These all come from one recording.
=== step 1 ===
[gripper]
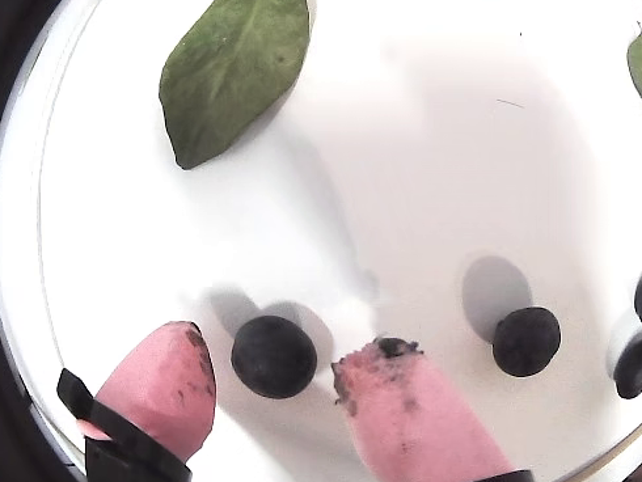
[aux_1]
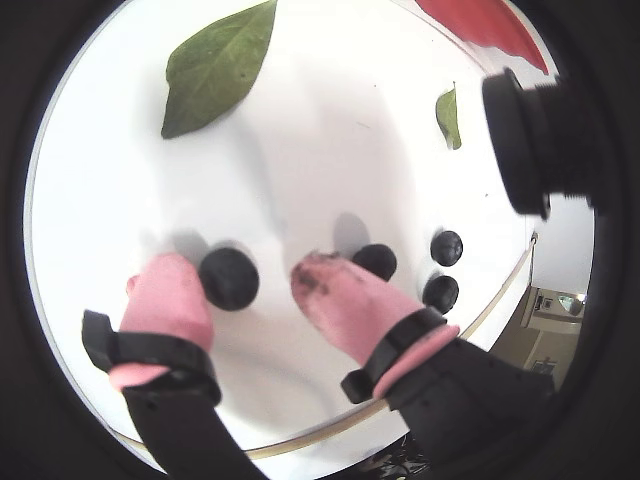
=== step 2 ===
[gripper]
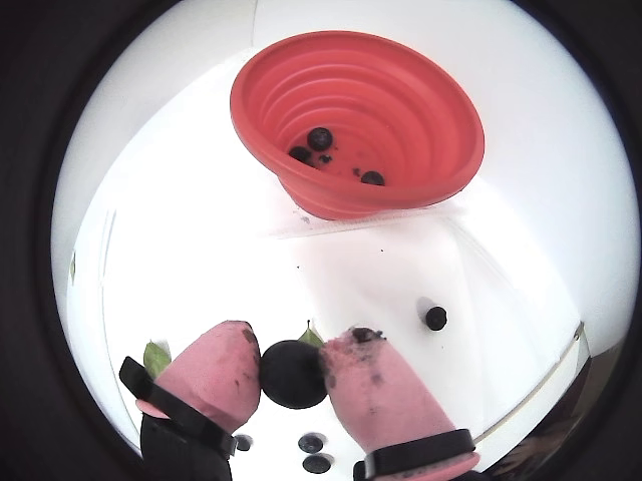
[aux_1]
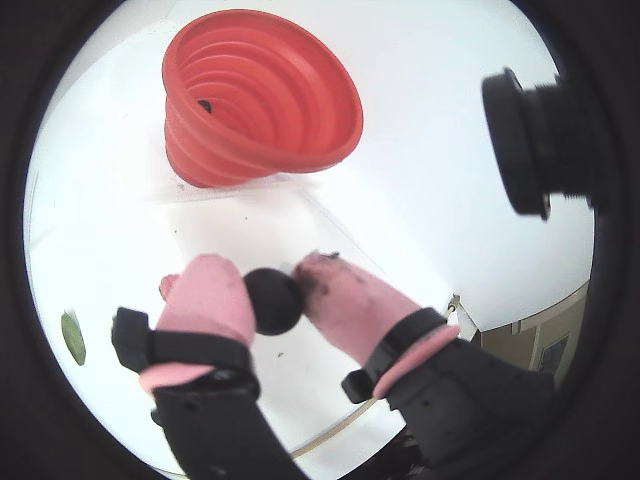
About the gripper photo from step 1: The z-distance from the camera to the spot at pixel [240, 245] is 5 inches.
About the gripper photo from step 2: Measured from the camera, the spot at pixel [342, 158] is 8 inches away.
